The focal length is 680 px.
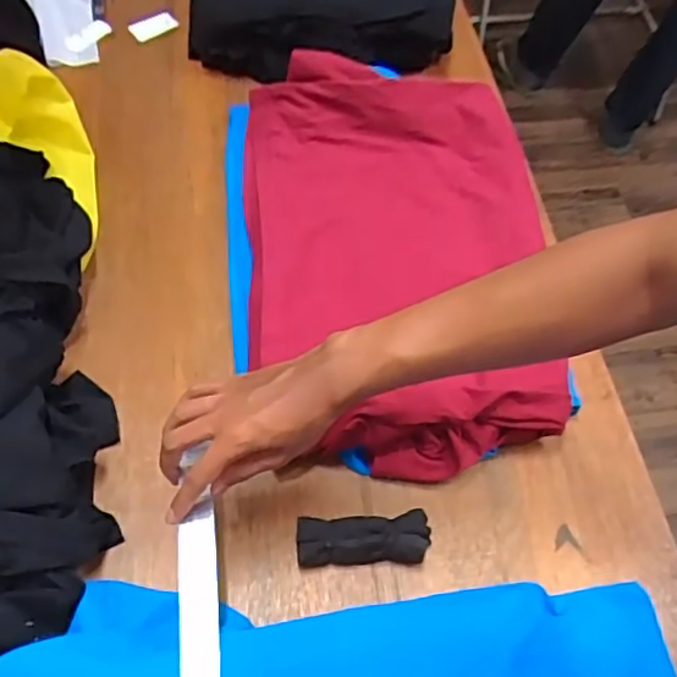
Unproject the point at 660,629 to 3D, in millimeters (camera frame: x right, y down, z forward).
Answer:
(303, 273, 598)

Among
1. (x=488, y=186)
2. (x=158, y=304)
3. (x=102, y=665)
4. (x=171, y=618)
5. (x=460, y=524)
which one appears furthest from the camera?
(x=488, y=186)

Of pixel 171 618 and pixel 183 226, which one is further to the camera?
pixel 183 226

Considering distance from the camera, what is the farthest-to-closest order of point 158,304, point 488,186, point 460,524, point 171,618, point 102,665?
point 488,186 → point 158,304 → point 460,524 → point 171,618 → point 102,665

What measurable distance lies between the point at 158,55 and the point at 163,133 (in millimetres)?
163

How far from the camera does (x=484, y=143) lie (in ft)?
3.132

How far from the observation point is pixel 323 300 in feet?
2.739

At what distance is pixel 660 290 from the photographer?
449 mm

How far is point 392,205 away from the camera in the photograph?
90.6cm

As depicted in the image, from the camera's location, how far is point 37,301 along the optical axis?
0.681m

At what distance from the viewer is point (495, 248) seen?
90.4cm

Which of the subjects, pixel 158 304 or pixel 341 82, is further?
pixel 341 82

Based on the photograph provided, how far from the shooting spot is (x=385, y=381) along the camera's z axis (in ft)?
1.706

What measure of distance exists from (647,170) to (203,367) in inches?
74.57

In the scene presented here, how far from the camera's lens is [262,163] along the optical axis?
92.1 centimetres

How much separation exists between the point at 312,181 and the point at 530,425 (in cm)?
41.1

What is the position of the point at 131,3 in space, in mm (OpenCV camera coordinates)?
(-314, -481, 1170)

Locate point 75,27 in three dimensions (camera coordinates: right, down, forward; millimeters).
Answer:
(-371, -415, 1079)

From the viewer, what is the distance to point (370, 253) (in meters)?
0.881

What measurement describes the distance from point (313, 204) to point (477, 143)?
23.3cm

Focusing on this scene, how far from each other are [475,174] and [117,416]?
54.0 cm

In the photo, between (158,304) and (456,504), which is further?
(158,304)

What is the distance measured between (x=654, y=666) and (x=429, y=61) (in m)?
0.856
